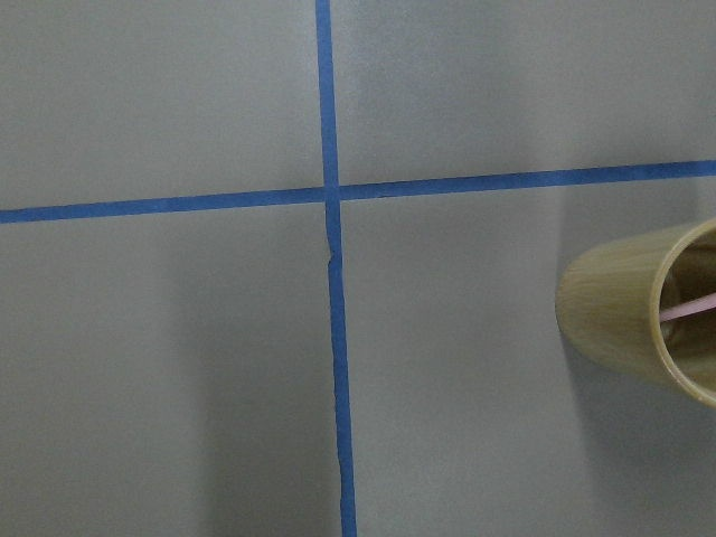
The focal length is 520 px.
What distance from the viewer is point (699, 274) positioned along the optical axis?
305 mm

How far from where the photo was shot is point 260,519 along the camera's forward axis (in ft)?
1.154

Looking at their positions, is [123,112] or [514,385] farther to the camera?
[123,112]

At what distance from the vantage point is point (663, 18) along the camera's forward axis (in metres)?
0.336

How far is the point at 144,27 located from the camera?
362 mm

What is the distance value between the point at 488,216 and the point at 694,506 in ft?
0.749

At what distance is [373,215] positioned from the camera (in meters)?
0.349

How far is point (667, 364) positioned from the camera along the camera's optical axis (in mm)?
214

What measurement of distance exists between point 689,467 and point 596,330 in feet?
0.460

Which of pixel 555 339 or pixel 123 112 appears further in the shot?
pixel 123 112

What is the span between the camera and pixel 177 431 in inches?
14.05

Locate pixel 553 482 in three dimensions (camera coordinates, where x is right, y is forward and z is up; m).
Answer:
(0.127, 0.338, -0.141)

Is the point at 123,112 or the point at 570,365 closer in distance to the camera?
the point at 570,365

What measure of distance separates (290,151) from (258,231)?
58 millimetres

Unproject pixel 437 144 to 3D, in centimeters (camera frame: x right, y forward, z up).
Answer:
(5.3, 34.6, 8.2)

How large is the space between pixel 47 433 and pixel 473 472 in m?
0.297

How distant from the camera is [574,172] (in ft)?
1.112

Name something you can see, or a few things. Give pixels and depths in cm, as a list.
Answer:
- chopstick [685,310]: 25.8 cm
